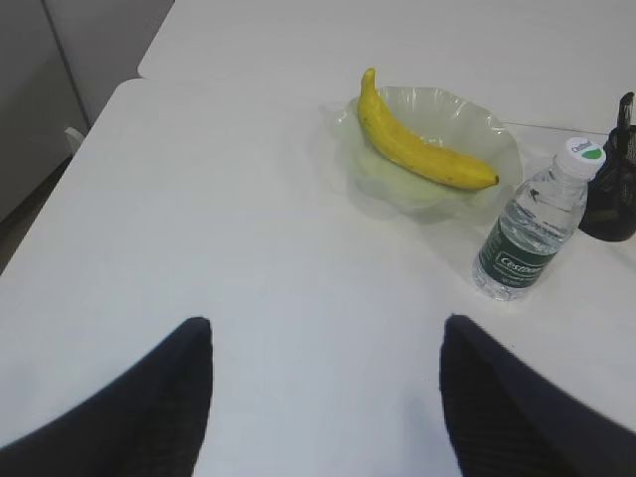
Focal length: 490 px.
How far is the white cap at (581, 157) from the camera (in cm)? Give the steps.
Real size ≈ 3.2 cm
Endpoints: (569, 175), (592, 141)
Size in the image = √((592 - 569)² + (175 - 141)²) = 41 px
Distance = focal length · real size / size in the image = 490 · 3.2 / 41 = 38.2 cm
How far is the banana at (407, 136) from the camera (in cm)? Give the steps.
Real size ≈ 17.0 cm
Endpoints: (360, 97), (471, 189)
Size in the image = √((471 - 360)² + (189 - 97)²) = 144 px
Distance = focal length · real size / size in the image = 490 · 17.0 / 144 = 57.8 cm
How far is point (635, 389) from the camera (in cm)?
44.2
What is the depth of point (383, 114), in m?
0.595
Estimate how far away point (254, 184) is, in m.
0.578
